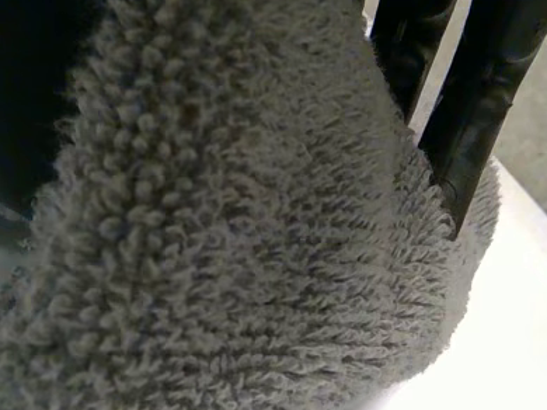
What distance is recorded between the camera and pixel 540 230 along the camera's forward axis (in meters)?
0.536

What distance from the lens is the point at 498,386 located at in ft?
0.783

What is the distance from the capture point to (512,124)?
667 mm

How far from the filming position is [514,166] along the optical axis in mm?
661

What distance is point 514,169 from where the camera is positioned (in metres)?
0.660

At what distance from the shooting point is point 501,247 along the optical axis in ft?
1.302

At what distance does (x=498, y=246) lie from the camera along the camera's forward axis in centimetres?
39.4

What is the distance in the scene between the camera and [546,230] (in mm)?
559

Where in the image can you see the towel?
(229, 259)
